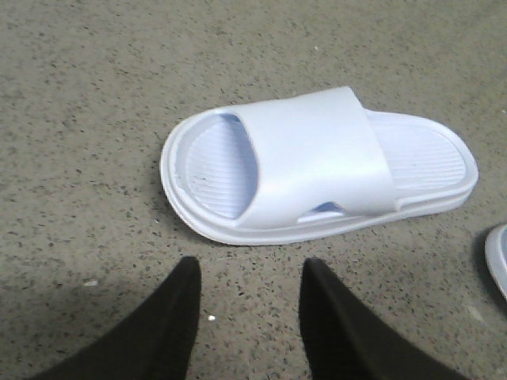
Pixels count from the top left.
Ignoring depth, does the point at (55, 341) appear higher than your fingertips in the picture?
No
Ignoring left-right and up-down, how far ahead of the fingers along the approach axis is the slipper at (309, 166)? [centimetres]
Around 10.6 centimetres
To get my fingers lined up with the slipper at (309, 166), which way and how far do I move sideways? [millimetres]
33 millimetres to the right
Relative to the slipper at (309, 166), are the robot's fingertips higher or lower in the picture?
Lower
